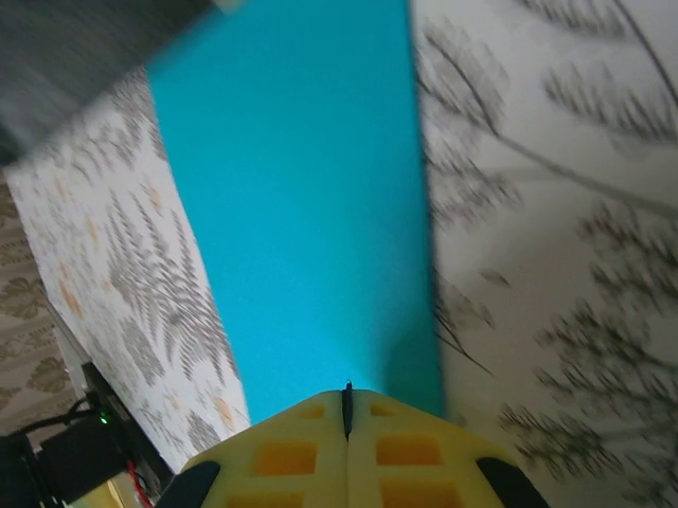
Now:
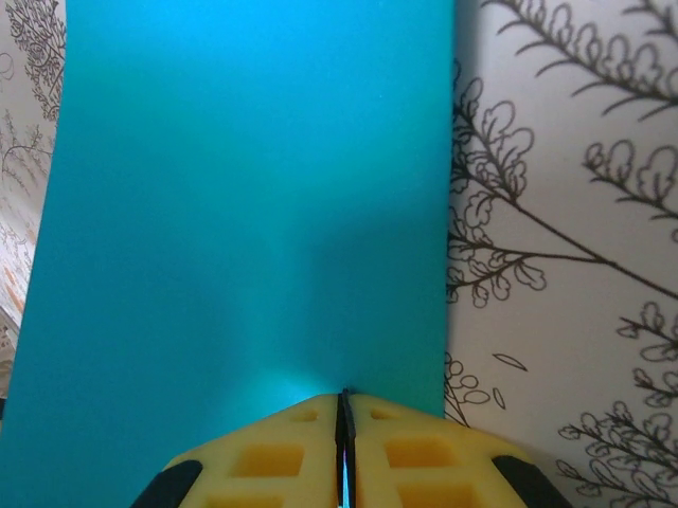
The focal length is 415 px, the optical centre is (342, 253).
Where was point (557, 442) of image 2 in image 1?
[539, 353]
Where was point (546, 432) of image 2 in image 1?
[529, 344]
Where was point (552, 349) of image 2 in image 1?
[530, 261]
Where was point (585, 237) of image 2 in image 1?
[549, 153]
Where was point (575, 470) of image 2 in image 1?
[555, 378]
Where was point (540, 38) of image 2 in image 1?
out of view
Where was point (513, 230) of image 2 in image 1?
[493, 155]
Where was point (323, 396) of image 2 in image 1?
moved
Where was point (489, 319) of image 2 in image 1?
[478, 240]
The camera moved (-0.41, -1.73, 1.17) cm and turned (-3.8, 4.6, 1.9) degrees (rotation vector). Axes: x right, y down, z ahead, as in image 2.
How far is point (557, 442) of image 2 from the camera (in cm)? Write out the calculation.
Match in image 1: (539, 353)
Lens distortion: small
With the camera's turn undone = (539, 353) rotated by (3.8, -4.6, -1.9) degrees = (500, 316)
Parallax in y = 316 - 442 = -126 px
Pixels from centre = 316 - 253 = 63 px
Depth = (focal length × move down - pixels from centre × move ahead) / parallax = (415 × (-1.73) - 63 × 1.17) / (-126) = (-717.95 - 73.71) / (-126) = -791.66 / (-126) = 6.3 cm
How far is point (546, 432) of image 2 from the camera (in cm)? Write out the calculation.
Match in image 1: (529, 344)
Lens distortion: small
With the camera's turn undone = (529, 344) rotated by (3.8, -4.6, -1.9) degrees = (491, 308)
Parallax in y = 308 - 432 = -124 px
Pixels from centre = 308 - 253 = 55 px
Depth = (focal length × move down - pixels from centre × move ahead) / parallax = (415 × (-1.73) - 55 × 1.17) / (-124) = (-717.95 - 64.35) / (-124) = -782.3 / (-124) = 6.3 cm
